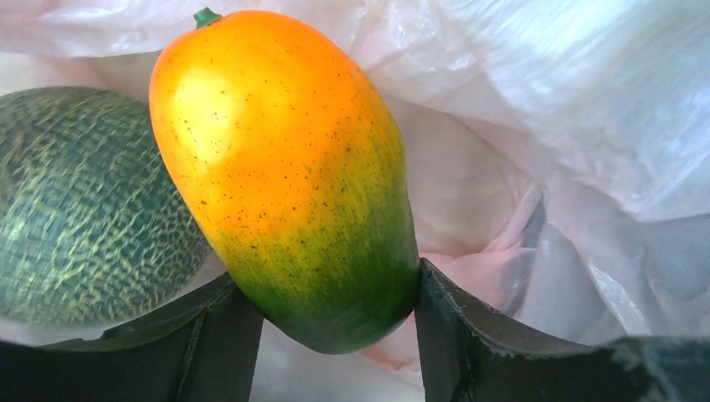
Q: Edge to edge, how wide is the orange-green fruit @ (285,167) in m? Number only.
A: 0.059
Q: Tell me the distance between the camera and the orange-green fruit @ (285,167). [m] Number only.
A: 0.082
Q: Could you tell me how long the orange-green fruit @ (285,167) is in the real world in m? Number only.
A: 0.104
